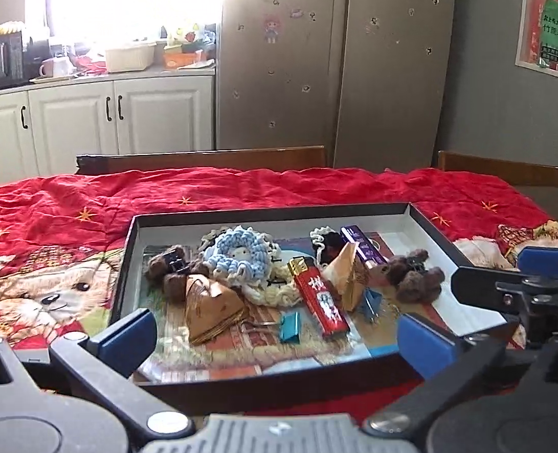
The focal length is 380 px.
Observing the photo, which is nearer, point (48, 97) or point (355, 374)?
point (355, 374)

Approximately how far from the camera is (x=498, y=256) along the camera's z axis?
1.375 feet

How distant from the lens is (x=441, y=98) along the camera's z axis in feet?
4.73

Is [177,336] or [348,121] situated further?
[348,121]

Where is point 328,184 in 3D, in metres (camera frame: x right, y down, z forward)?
(0.074, -0.063, 0.564)

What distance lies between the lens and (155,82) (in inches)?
61.52

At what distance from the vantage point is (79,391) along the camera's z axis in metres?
0.07

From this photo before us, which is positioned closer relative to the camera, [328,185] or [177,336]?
[177,336]

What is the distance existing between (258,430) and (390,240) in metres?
0.40

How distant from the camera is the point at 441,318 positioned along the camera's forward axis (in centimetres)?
32.2

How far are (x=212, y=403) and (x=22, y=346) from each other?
0.18 metres

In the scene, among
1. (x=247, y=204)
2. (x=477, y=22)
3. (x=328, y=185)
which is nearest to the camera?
(x=247, y=204)

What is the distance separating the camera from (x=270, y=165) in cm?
69.4

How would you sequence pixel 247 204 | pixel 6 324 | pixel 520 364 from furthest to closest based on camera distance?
pixel 247 204 > pixel 6 324 > pixel 520 364

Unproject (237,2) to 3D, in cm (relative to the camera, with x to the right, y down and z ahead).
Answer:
(-14.4, -77.0, 114.5)

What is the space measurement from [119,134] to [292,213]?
4.925ft

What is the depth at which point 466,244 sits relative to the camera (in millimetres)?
436

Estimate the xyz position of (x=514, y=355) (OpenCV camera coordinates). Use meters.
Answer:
(0.064, 0.035, 0.085)

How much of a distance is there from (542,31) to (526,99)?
255mm

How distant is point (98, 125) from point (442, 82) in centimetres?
154.7

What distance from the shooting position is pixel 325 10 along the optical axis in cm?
120.8

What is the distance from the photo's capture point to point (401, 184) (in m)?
0.58

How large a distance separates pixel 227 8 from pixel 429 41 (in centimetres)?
79.8
